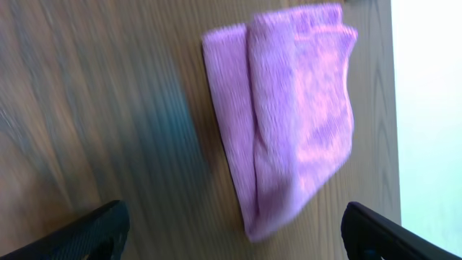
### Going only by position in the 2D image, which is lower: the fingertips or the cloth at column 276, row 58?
In the 2D image, the fingertips appear lower than the cloth at column 276, row 58.

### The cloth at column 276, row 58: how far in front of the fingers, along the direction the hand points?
Roughly 2.4 inches ahead of the tips.

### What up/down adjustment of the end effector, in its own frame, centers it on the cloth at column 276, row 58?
The gripper should go 2.0 inches up.

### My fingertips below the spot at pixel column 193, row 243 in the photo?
Nope.

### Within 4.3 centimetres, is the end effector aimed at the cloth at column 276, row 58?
Nope

